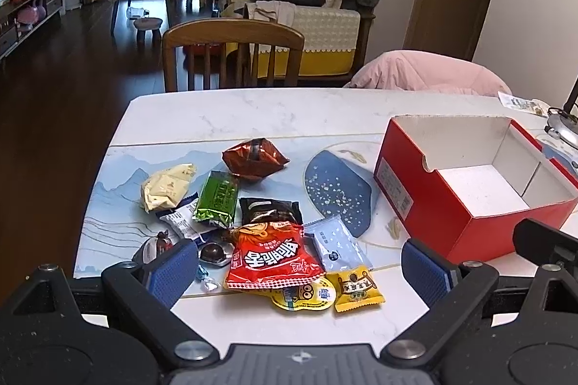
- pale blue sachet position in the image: (337, 244)
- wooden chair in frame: YES
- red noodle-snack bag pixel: (273, 255)
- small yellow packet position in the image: (357, 292)
